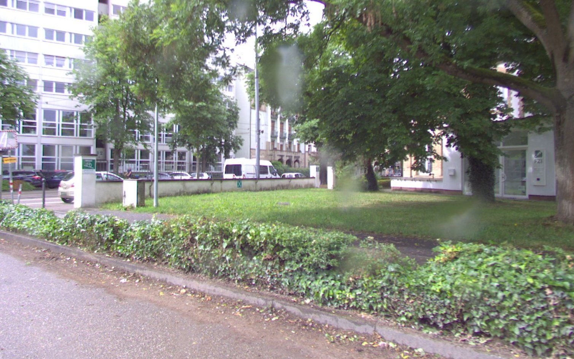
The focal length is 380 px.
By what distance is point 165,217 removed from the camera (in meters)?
9.91

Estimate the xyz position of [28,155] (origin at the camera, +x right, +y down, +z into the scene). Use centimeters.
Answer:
(-2726, -235, 3753)

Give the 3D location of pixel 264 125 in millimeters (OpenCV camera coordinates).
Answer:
(-4140, -9562, 69307)

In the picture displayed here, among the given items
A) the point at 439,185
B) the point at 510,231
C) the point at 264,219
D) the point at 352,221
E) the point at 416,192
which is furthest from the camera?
the point at 439,185

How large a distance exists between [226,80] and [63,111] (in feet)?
121

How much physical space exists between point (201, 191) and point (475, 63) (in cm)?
1299

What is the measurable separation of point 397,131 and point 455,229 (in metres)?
4.76

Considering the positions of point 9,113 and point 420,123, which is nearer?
point 420,123

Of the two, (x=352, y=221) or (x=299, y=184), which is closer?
(x=352, y=221)

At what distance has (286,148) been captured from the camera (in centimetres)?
7492

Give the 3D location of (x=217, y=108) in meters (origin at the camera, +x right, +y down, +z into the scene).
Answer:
(-4.47, -4.43, 23.88)

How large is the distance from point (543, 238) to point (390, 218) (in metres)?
3.07

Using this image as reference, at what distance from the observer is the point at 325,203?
14.3m

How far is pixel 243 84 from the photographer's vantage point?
65.5m

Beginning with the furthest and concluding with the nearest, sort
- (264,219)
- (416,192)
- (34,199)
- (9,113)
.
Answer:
(9,113) → (416,192) → (34,199) → (264,219)

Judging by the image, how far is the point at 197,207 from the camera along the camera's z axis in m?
11.9

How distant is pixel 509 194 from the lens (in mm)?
19822

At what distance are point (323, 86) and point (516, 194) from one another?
11.3 meters

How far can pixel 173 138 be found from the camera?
45370mm

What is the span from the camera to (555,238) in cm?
664

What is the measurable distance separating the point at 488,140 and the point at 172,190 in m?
12.1

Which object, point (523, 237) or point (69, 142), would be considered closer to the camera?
point (523, 237)

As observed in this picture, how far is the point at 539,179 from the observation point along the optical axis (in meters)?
18.5
